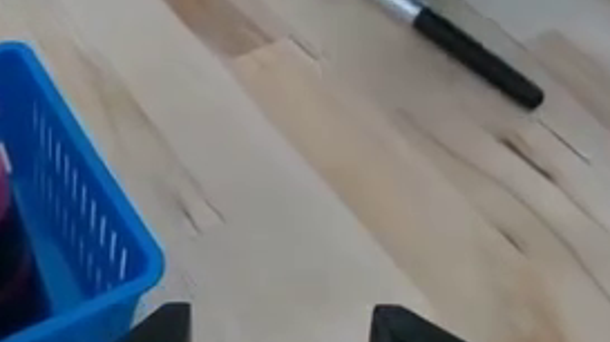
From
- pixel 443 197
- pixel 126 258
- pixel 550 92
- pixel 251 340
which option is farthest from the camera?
pixel 550 92

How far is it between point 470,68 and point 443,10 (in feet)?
0.143

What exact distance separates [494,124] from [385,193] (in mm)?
66

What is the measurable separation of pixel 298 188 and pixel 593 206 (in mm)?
116

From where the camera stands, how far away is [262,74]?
0.332 m

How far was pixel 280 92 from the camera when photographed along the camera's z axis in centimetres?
32.5

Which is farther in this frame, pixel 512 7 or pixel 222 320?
pixel 512 7

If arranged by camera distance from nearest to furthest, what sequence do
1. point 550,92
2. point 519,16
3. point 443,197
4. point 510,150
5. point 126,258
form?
point 126,258
point 443,197
point 510,150
point 550,92
point 519,16

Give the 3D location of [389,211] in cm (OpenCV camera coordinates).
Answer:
(3.2, 1.6, 28.7)

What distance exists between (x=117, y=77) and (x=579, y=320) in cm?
21.1

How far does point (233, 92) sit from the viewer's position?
322mm

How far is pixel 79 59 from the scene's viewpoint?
32.7 cm

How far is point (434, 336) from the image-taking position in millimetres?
94

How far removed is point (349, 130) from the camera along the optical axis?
31.5cm

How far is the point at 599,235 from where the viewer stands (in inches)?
11.45

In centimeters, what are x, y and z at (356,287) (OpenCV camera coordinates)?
(1.8, 4.2, 26.3)

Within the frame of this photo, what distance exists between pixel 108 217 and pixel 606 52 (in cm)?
26.2

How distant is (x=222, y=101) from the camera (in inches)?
12.53

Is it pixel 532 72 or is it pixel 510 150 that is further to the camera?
pixel 532 72

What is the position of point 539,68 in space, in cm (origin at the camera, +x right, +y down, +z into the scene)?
(10.7, -4.7, 35.4)

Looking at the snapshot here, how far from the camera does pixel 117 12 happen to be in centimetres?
35.1

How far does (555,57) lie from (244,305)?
201 millimetres

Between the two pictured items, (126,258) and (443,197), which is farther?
(443,197)
